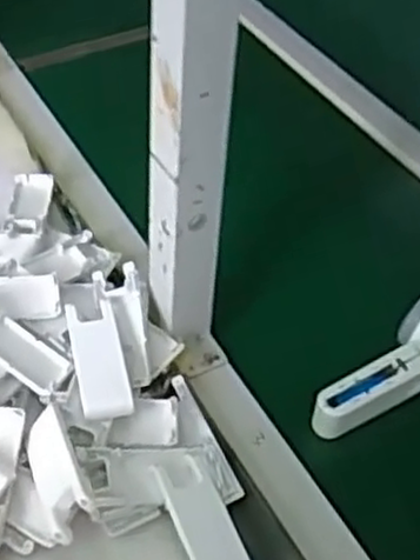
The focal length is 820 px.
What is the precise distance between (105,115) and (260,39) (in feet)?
0.802

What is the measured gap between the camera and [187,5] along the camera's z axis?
477mm

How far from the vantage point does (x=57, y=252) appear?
2.411ft

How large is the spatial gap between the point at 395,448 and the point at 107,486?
405 mm

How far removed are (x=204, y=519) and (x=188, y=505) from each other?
1.4cm

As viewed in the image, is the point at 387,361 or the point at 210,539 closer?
the point at 210,539

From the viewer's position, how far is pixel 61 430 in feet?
1.969

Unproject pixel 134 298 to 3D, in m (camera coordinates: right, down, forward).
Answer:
(-0.063, 0.014, 0.680)

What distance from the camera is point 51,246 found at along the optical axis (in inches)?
28.99

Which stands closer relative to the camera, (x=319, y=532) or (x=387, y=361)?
(x=319, y=532)

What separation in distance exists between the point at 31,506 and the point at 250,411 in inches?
7.43

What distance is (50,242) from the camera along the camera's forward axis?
739 mm

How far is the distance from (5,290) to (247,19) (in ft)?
1.588

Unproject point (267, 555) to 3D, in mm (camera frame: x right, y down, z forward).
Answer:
(36, 183, 590)

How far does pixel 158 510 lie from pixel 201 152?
0.825 feet

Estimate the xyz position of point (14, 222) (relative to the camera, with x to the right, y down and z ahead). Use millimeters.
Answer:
(-181, -53, 744)

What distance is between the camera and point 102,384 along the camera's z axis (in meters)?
0.635

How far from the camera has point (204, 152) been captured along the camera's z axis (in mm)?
564

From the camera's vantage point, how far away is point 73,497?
55.4 centimetres

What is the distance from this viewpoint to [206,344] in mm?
706
